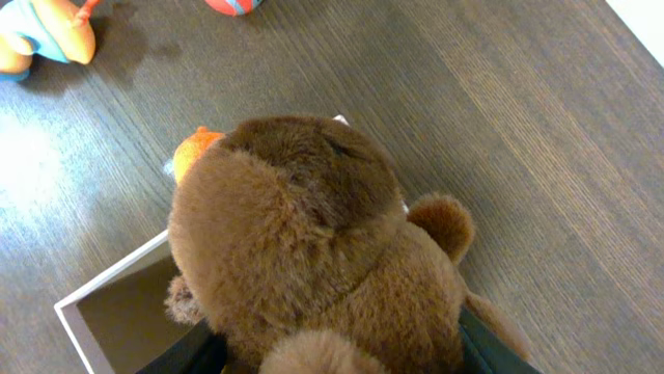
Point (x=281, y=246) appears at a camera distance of 6.7 cm.
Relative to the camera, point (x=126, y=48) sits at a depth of 30.7 cm.
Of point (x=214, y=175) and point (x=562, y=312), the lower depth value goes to point (x=214, y=175).
